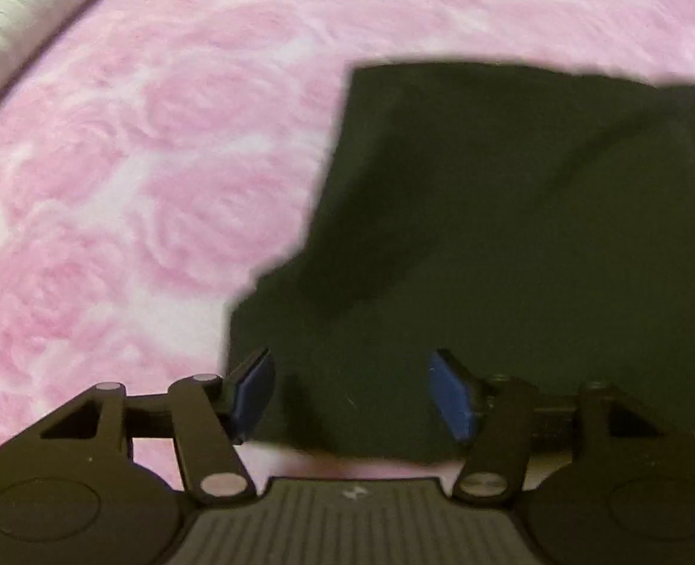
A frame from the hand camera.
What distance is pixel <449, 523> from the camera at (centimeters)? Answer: 5.4cm
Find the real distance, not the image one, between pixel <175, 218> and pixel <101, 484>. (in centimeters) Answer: 24.0cm
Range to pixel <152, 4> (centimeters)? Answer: 43.7cm
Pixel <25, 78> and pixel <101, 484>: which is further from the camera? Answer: pixel <25, 78>
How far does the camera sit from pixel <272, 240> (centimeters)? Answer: 25.9cm
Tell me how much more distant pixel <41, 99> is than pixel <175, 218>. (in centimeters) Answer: 9.6cm
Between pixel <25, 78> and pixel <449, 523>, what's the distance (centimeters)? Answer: 61.7cm
